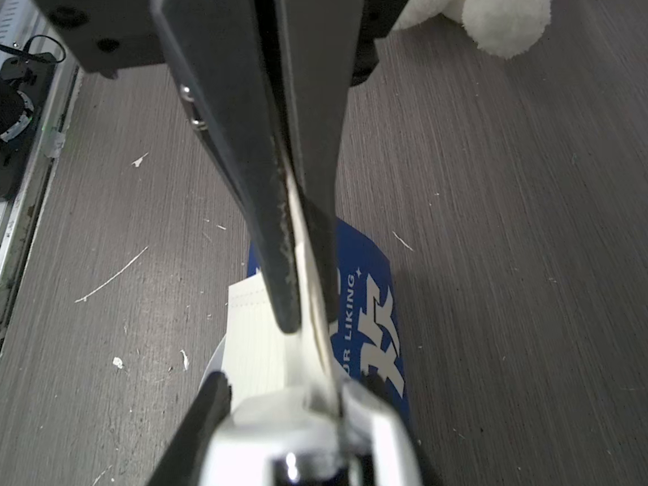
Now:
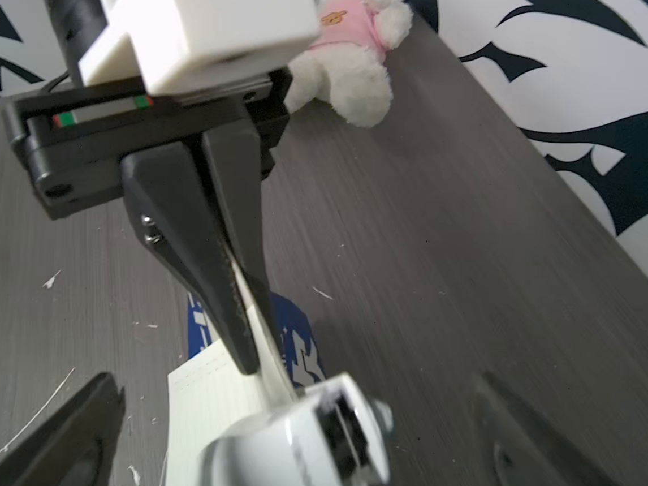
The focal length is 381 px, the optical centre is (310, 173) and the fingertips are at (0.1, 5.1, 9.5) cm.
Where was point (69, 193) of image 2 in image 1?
[85, 26]
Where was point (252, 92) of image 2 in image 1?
out of view
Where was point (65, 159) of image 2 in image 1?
out of view
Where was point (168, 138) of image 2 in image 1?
out of view
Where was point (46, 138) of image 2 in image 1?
out of view
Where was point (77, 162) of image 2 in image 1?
out of view
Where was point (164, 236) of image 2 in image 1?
[203, 119]
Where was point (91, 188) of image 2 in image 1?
[119, 29]
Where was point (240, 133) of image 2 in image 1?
out of view
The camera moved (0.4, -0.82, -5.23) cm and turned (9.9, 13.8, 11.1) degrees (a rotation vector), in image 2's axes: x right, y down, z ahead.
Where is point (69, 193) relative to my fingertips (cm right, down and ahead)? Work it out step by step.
In image 1: (85, 26)
Lens distortion: small
With the camera's turn undone = (85, 26) rotated by (-9.9, -13.8, -11.1) degrees = (-71, 137)
Shift in x = -71 − 69 = -140 px
Pixels from centre = -71 − 310 = -381 px
Depth = (focal length × move right − pixels from centre × move ahead) ÷ shift = (381 × 0.4 − (-381) × (-5.23)) ÷ (-140) = (152.4 − 1992.63) ÷ (-140) = -1840.23 ÷ (-140) = 13.1 cm
Right of the camera = (x − centre x) × depth ÷ focal length = (69 − 310) × 13.1 ÷ 381 = -8.3 cm
Down from the camera = (y − centre y) × depth ÷ focal length = (193 − 173) × 13.1 ÷ 381 = 0.7 cm
Offset = (right, down, depth) − fingertips = (-8.3, 0.7, 13.1) − (0.1, 5.1, 9.5) = (-8.4, -4.4, 3.6) cm
Between the fingers? no
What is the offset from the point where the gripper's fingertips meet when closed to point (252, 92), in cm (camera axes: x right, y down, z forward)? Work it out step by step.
In image 1: out of view, so can't triangulate
Estimated depth ≈ 15.9 cm
Right of the camera ≈ -2.4 cm
Down from the camera ≈ -3.2 cm
Offset = (right, down, depth) − fingertips = (-2.4, -3.2, 15.9) − (0.1, 5.1, 9.5) = (-2.5, -8.3, 6.4) cm
Between the fingers? no
